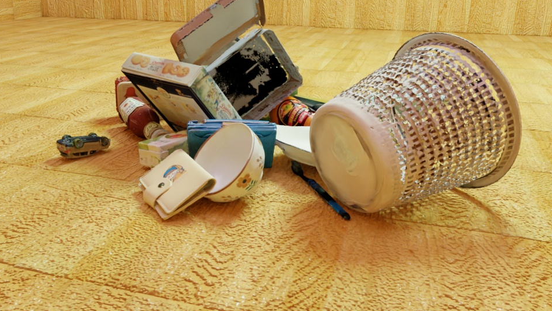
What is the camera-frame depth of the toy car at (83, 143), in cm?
89.5
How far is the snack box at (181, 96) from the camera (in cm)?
91.2
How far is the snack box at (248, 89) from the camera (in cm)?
108.8
